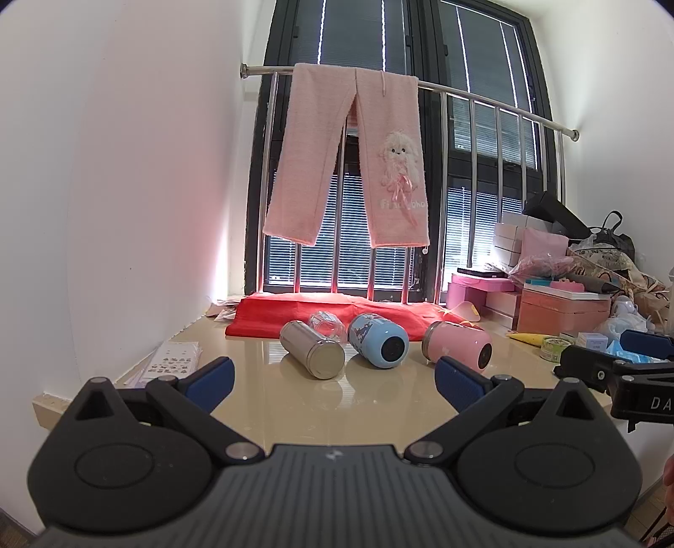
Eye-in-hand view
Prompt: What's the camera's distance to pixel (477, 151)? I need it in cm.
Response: 115.6 centimeters

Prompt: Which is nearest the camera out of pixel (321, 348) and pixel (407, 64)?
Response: Pixel (321, 348)

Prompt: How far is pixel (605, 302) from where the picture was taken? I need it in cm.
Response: 62.6 centimeters

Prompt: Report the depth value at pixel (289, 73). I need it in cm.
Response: 98.9 centimeters

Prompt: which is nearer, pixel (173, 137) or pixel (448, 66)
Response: Pixel (173, 137)

